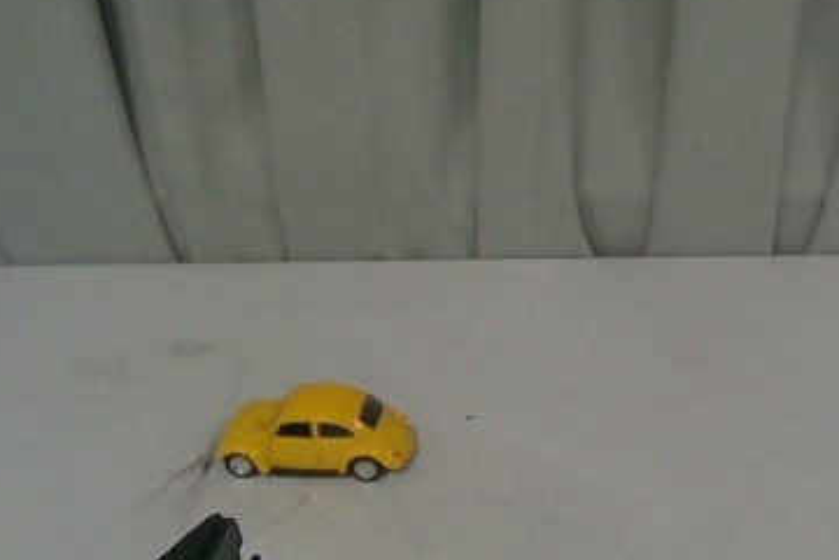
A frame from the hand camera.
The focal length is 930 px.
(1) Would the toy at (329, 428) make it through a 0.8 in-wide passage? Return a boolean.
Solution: false
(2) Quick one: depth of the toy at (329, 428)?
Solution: around 46.9 cm
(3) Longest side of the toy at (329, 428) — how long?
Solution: around 9.8 cm
